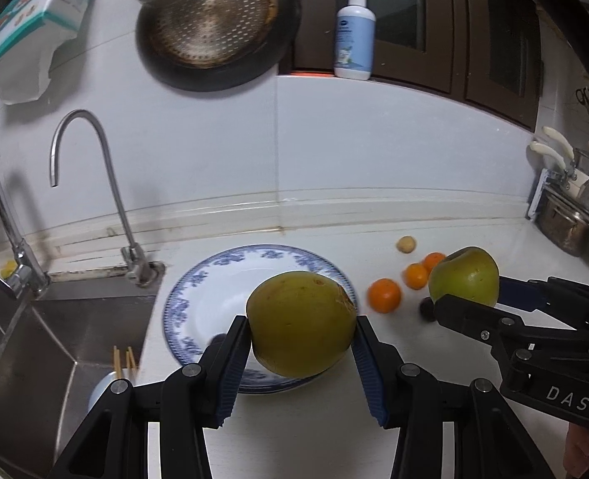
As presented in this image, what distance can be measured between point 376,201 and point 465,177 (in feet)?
0.750

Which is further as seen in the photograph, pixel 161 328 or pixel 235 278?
pixel 235 278

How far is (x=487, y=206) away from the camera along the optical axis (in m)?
0.478

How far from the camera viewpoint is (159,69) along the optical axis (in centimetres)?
25.2

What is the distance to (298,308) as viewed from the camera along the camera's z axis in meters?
0.089

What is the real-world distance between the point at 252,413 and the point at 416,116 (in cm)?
47.0

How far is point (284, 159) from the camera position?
38.0 cm

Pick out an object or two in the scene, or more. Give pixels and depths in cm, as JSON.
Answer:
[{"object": "plate", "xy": [187, 307], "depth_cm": 26.9}]

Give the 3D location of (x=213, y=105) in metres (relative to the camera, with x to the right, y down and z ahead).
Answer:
(-0.114, -0.190, 0.316)

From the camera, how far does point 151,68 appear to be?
0.252 meters

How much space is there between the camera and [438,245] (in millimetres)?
393

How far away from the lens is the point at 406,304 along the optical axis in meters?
0.284

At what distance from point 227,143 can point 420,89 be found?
37.7cm

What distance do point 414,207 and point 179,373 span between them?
475mm

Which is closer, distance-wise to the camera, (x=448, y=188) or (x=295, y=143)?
(x=295, y=143)

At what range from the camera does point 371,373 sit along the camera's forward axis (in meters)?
0.077

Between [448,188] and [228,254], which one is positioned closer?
[228,254]

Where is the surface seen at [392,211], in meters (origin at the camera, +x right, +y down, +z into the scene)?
(0.178, -0.053, 0.444)
